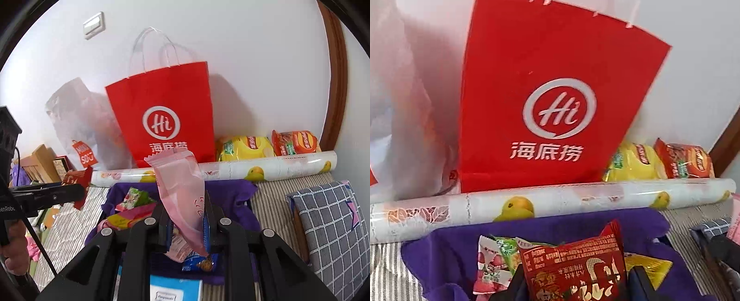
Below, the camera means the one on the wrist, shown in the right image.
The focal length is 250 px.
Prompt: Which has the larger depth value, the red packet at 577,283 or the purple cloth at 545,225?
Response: The purple cloth, it's more distant.

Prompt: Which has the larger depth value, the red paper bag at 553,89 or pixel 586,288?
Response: The red paper bag at 553,89, it's more distant.

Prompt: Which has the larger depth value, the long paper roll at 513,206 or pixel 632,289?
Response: The long paper roll at 513,206, it's more distant.

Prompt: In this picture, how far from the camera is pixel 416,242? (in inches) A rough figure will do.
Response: 10 inches or so.

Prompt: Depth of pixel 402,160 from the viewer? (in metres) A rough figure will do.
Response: Looks like 0.24 metres.

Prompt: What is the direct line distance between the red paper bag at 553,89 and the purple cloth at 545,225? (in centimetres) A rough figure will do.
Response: Somewhere around 17 centimetres.

